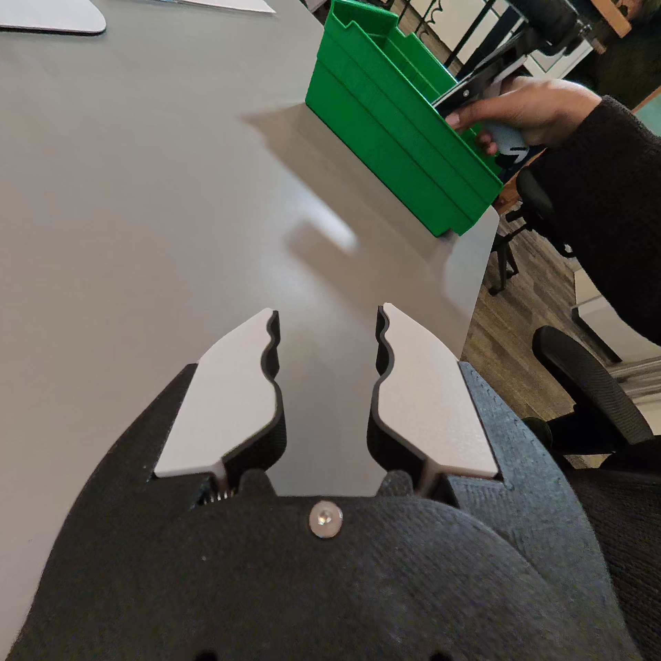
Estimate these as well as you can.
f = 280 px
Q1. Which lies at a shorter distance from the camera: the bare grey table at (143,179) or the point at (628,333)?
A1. The bare grey table at (143,179)

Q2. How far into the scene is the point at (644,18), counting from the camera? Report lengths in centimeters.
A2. Roughly 111.9 cm

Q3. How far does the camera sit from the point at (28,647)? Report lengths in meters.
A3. Roughly 0.040 m

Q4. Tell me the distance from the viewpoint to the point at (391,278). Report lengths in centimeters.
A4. Roughly 31.3 cm

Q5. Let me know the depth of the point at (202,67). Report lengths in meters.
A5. Roughly 0.304 m

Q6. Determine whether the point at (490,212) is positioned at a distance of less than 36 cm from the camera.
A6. Nope

